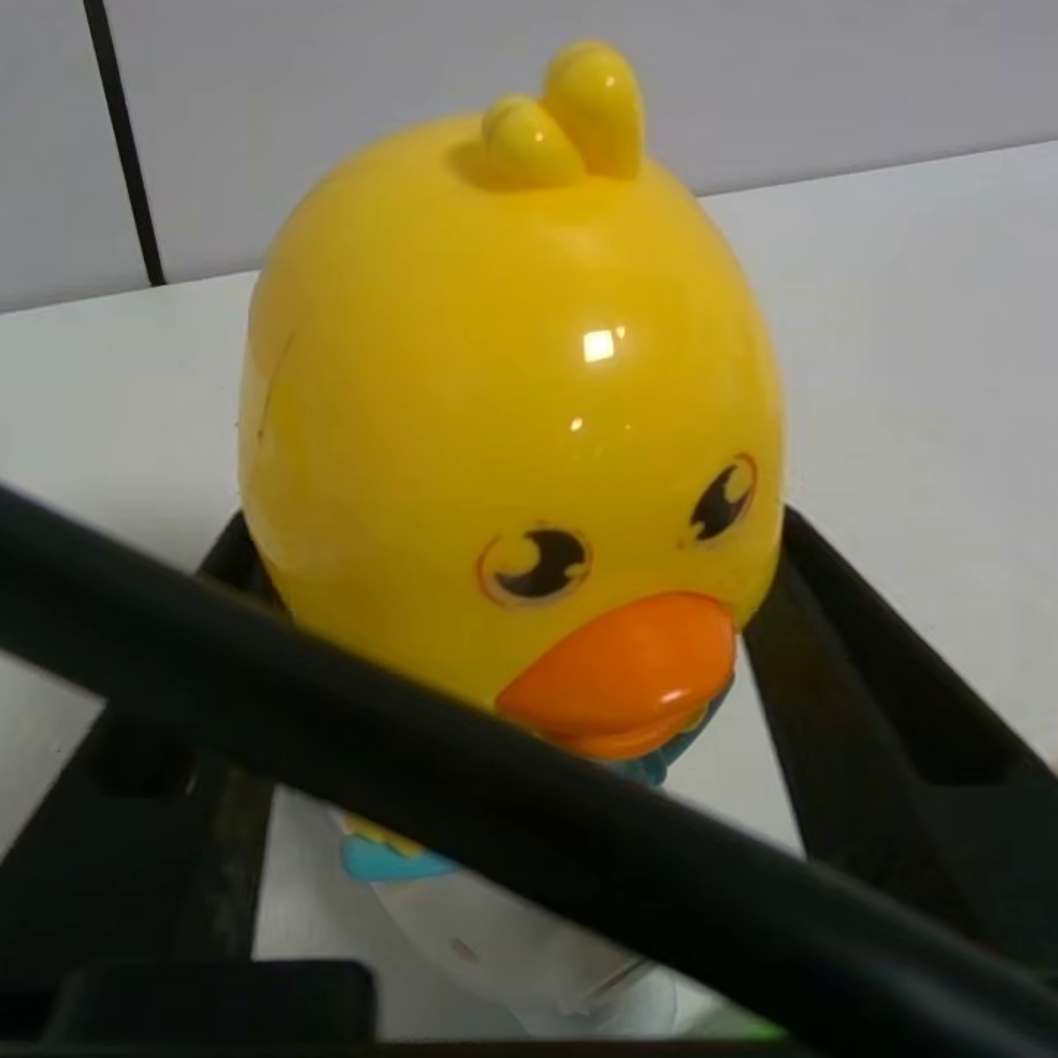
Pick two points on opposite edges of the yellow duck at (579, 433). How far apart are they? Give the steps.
Real span ≈ 5.1 cm
Edge pixels: (272, 585), (769, 341)
Apparent span = √((769 − 272)² + (585 − 341)²) = 554 px
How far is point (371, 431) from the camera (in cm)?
7.7
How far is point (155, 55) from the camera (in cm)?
20.6
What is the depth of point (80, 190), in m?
0.225
